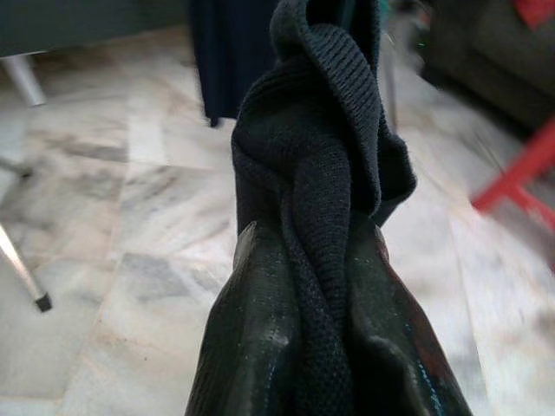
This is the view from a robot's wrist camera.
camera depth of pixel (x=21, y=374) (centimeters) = 68.8
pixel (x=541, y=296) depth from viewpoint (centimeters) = 94.8
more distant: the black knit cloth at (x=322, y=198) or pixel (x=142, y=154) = pixel (x=142, y=154)
